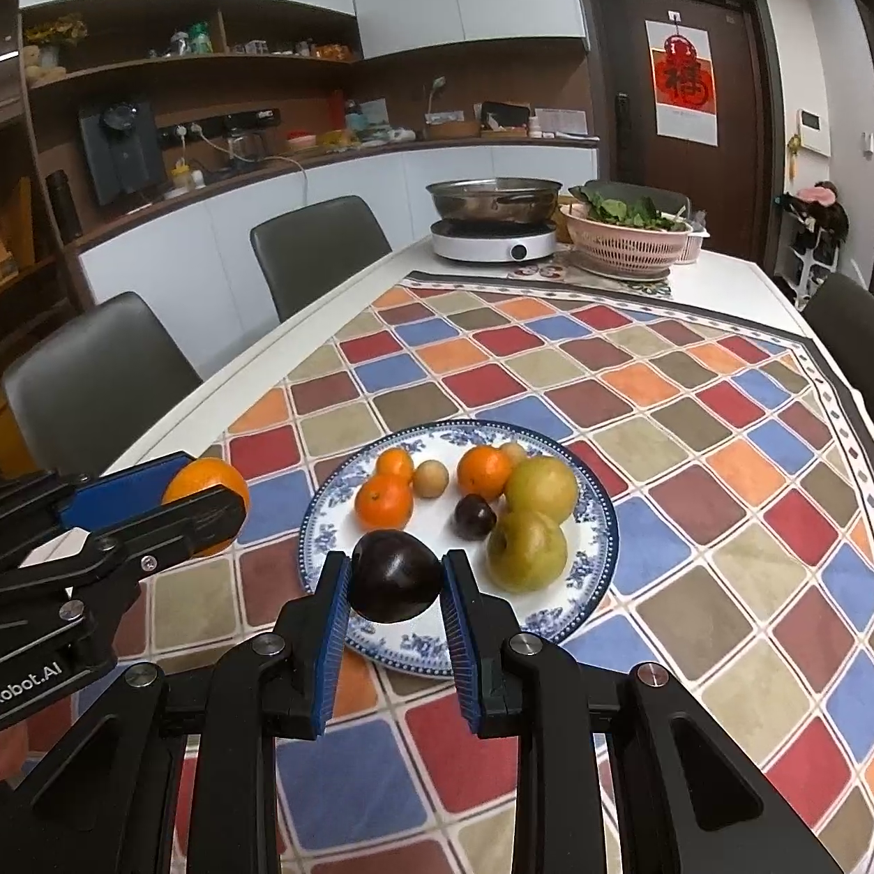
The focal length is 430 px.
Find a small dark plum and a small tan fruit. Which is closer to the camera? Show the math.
Small dark plum: at (474, 517), depth ≈ 27.4 cm
Small tan fruit: at (431, 478), depth ≈ 30.7 cm
Comparison: 27.4 < 30.7
Answer: small dark plum
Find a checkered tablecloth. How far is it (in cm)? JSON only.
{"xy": [703, 526], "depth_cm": 25.5}
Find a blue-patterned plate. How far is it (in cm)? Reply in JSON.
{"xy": [595, 582], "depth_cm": 23.0}
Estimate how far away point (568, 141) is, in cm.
136.2
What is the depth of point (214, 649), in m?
0.24
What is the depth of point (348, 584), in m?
0.11
